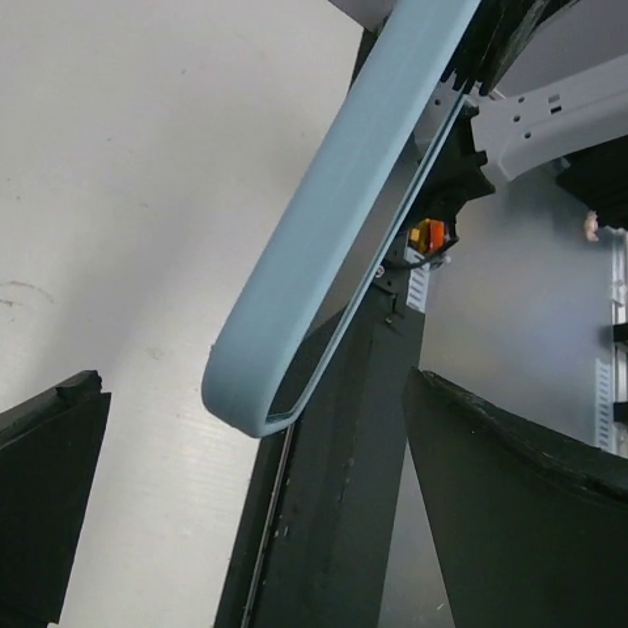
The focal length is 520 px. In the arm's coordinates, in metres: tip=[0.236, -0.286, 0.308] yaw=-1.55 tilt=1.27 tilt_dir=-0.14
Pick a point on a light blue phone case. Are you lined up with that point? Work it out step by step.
Light blue phone case: pixel (300, 262)
Where the gripper would land if lowered straight down: (87, 454)
Error right in the image ≈ -0.029 m (as if seen from straight overhead; perspective puts the point's pixel right of the landing spot)
Error up in the image ≈ 0.002 m
Image right, in the arm's axes = (cos(yaw), sin(yaw)) = (cos(-1.55), sin(-1.55)) = (0.021, -1.000)
Image up, in the arm's axes = (-sin(yaw), cos(yaw)) = (1.000, 0.021)
Move = error right * image right + error up * image up = -0.029 * (0.021, -1.000) + 0.002 * (1.000, 0.021) = (0.001, 0.029) m
Goal = tip + move = (0.236, -0.286) + (0.001, 0.029) = (0.237, -0.257) m
Length of the move = sqrt(0.001^2 + 0.029^2) = 0.029 m
Lined up (within 0.02 m)? 0.029 >= 0.02, so no
